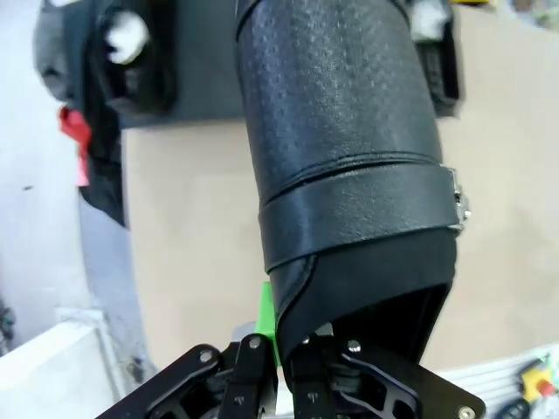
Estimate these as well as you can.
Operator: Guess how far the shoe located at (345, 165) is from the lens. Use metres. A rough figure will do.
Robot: about 0.09 metres
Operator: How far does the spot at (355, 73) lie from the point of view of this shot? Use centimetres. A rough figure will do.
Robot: about 9 centimetres
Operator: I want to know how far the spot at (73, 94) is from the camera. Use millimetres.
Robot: about 688 millimetres
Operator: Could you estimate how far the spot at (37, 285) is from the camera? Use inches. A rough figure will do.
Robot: about 60 inches
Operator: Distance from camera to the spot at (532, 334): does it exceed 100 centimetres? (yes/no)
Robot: no
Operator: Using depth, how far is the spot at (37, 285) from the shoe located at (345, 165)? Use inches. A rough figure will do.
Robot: about 85 inches
